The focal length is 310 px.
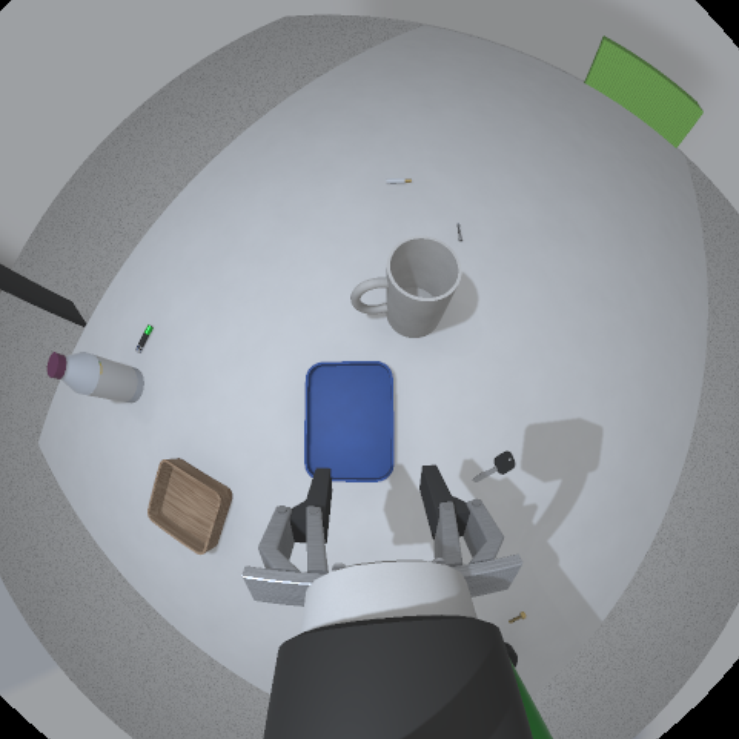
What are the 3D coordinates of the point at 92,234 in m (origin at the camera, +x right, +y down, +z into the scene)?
(-2.268, -1.085, 1.592)

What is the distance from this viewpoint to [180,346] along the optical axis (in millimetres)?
364

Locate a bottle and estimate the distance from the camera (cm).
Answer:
[97,377], 26.6 cm

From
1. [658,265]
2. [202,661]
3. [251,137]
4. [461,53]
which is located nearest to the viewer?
[658,265]

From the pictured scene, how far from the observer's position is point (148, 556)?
0.308 meters

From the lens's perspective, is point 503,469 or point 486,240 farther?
point 486,240

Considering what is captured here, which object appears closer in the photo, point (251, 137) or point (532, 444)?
point (532, 444)

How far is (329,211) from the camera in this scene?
0.391 m

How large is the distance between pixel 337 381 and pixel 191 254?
0.308m

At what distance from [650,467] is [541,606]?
0.249 metres

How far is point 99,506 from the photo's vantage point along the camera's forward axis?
0.323m

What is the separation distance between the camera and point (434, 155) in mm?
407

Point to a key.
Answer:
(500, 466)

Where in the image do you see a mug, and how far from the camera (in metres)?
(418, 277), 0.332 metres

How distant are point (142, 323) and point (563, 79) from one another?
1235mm

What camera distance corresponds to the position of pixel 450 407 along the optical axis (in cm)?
33.5

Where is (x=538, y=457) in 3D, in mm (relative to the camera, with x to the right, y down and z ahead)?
(203, 106, 319)

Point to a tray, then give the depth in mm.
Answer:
(349, 420), 335 mm

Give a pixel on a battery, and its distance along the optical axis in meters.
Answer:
[143, 338], 0.360 meters

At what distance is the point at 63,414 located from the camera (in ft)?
1.162

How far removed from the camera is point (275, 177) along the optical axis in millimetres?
412

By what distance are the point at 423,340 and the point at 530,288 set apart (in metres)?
0.169
